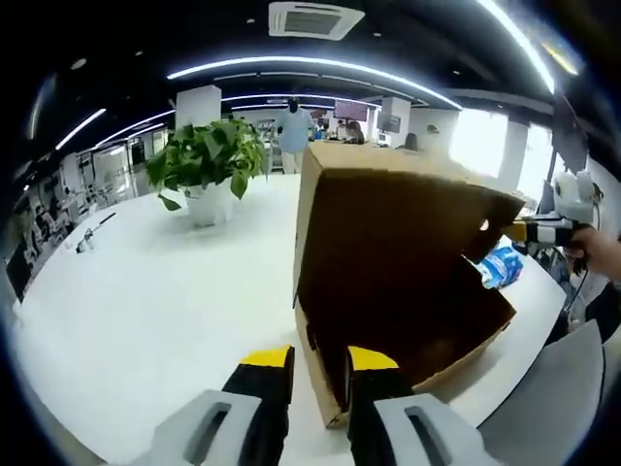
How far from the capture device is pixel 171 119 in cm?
348.6

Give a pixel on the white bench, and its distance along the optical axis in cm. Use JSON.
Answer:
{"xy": [146, 291], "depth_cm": 29.5}

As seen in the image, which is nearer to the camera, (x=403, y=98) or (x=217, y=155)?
(x=217, y=155)

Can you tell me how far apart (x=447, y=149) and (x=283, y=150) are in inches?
170.54

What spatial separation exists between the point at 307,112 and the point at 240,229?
2.58 m

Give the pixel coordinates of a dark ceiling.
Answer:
(194, 23)

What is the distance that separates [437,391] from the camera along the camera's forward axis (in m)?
0.19

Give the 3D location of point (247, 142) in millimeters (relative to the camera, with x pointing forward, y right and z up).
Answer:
(500, -208, 319)

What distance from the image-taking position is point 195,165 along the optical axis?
37.1 centimetres

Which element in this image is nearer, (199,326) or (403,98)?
(199,326)

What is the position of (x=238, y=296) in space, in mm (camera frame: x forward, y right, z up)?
(322, -139, -74)

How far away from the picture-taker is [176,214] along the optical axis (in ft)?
1.94

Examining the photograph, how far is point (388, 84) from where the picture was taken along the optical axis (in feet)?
12.01

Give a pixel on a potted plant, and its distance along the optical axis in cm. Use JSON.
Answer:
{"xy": [207, 166], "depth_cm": 39.4}

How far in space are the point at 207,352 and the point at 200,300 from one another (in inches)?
4.22

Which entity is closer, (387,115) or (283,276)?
(283,276)

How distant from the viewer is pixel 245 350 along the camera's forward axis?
241 millimetres

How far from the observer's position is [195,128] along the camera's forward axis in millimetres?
359

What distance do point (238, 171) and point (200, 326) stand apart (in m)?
0.35

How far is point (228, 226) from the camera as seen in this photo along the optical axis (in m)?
0.52
